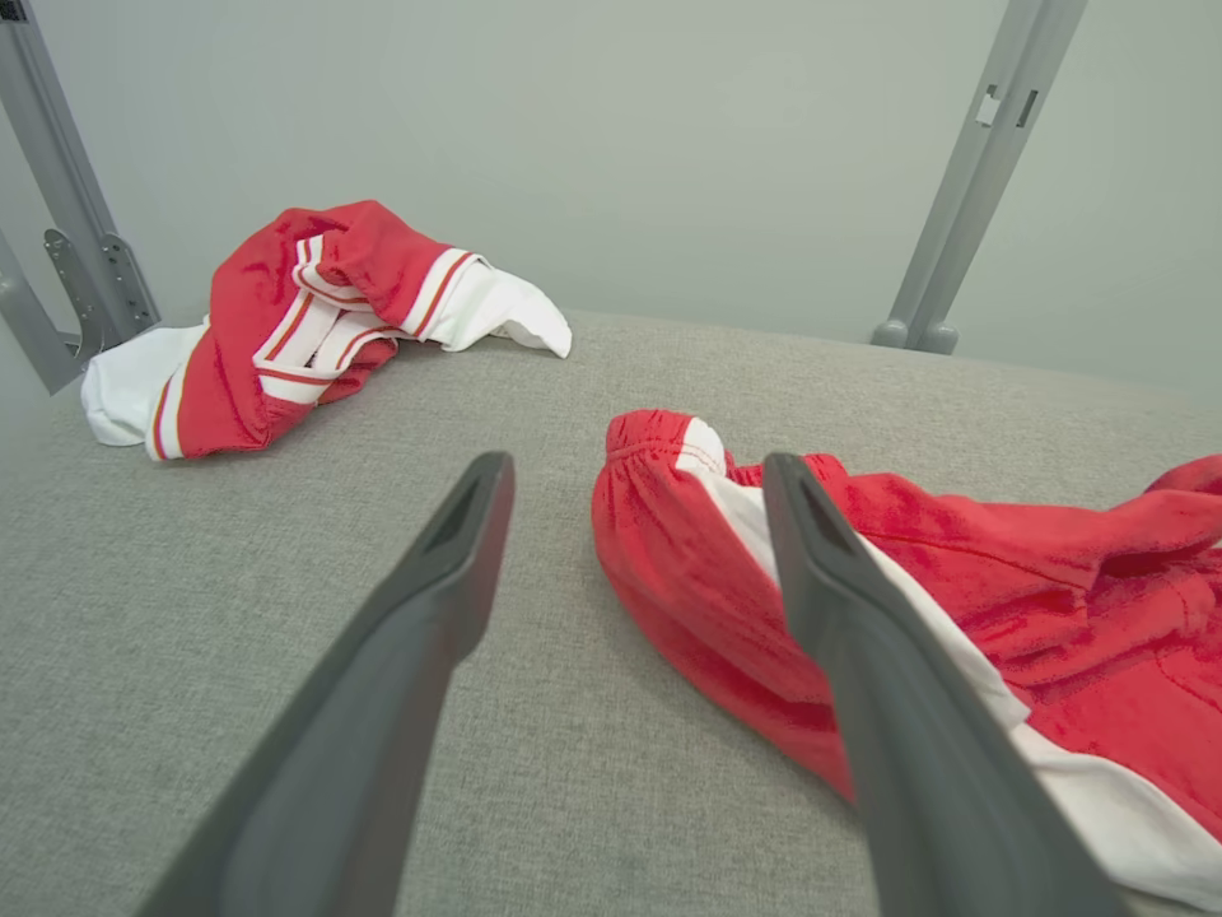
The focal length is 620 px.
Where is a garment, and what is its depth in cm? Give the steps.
Position in the image: (340, 284)
Edge pixels: (83, 388), (488, 264)
Apparent size = √((488 − 83)² + (388 − 264)²) = 424 px
Actual size ≈ 21.8 cm
Depth = focal length × actual size / apparent size = 620 × 21.8 / 424 = 31.9 cm
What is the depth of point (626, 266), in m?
0.687
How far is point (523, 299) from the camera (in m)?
0.383
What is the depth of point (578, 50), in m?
0.560
